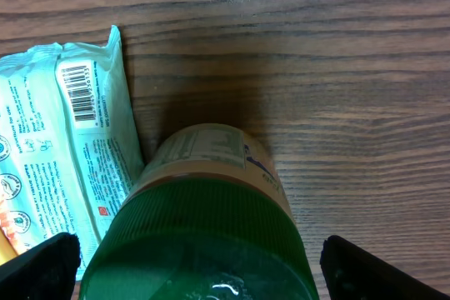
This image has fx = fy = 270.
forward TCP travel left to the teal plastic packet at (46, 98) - 46 mm
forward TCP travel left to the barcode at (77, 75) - 48 mm
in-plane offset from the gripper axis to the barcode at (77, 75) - left by 55 mm, up by 52 mm
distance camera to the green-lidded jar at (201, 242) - 60 mm
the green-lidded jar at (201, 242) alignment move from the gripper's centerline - right by 0 mm, up by 27 mm
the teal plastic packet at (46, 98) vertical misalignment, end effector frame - up by 42 mm
